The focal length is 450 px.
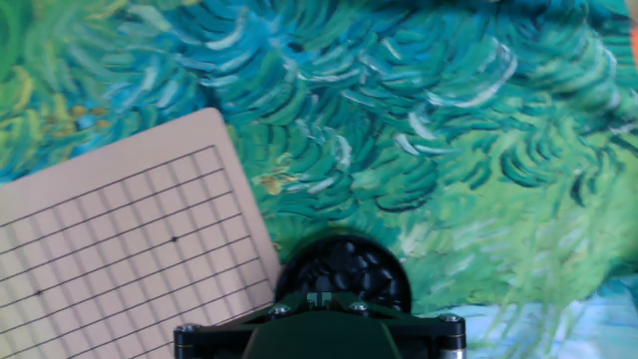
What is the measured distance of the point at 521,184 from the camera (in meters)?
0.46

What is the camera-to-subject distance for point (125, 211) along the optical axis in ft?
1.42

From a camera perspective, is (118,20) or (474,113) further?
(474,113)

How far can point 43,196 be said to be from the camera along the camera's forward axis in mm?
424

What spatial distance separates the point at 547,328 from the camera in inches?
18.85

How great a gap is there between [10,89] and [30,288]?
18.8cm

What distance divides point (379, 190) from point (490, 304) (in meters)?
0.17

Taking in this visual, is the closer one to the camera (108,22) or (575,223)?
(108,22)

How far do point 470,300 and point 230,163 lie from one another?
0.930ft

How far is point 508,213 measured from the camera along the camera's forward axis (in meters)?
0.46

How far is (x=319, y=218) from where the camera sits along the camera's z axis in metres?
0.45

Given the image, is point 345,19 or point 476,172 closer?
point 345,19

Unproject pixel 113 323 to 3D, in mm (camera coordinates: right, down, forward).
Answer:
(-206, 135, 444)

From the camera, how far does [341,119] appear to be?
43.8cm

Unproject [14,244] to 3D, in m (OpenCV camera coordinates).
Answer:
(-0.292, 0.056, 0.426)

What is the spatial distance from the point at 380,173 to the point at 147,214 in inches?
9.06

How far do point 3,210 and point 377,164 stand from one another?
35.7 centimetres

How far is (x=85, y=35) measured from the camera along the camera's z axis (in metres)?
0.41

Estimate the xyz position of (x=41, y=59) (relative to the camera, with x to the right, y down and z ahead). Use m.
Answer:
(-0.256, -0.115, 0.409)

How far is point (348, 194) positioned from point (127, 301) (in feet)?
0.79

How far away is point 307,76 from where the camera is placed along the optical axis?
0.43 m
